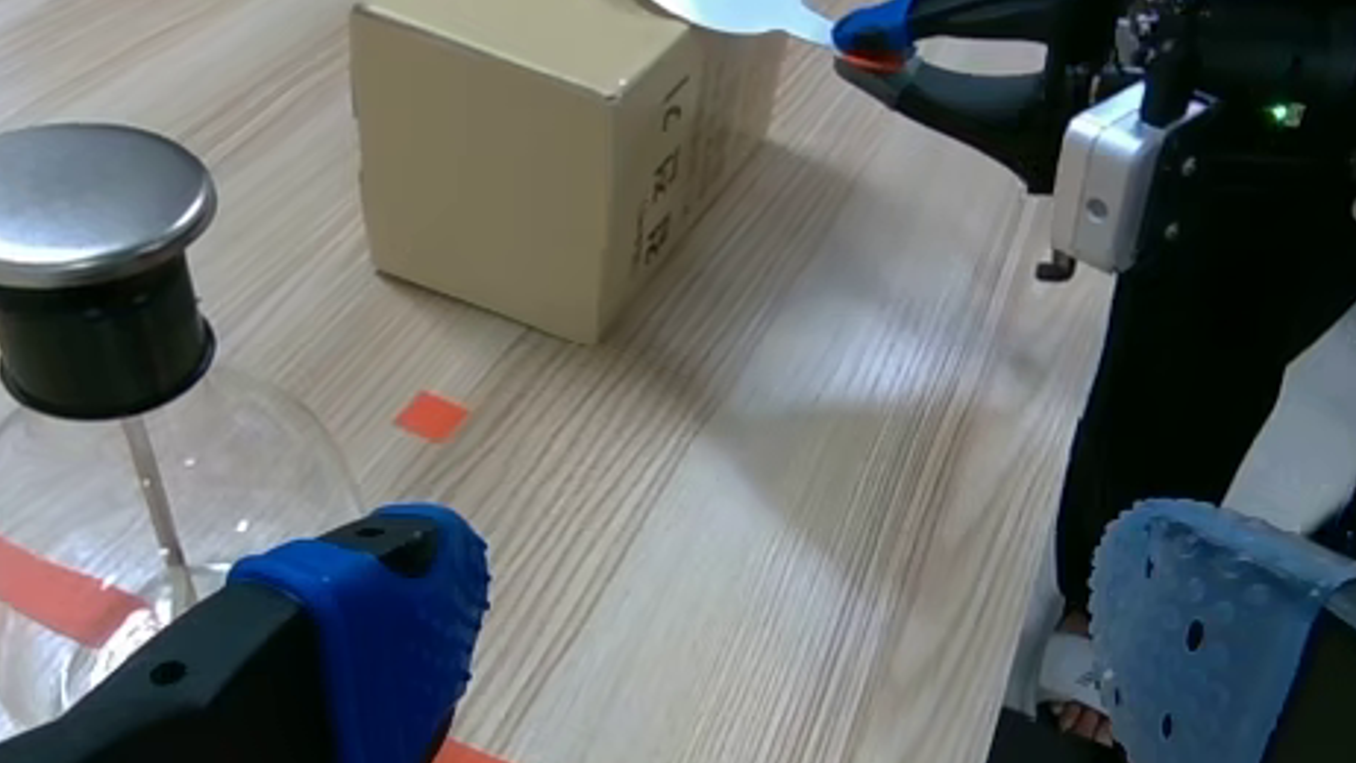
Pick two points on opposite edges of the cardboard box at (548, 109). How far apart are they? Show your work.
Real size ≈ 13.6 cm
Opposite edges: (377, 261), (659, 13)
Size in pixels = √((659 − 377)² + (261 − 13)²) = 376 px
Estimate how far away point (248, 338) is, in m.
0.401
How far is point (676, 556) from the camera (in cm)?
35.7
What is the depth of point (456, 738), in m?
0.307
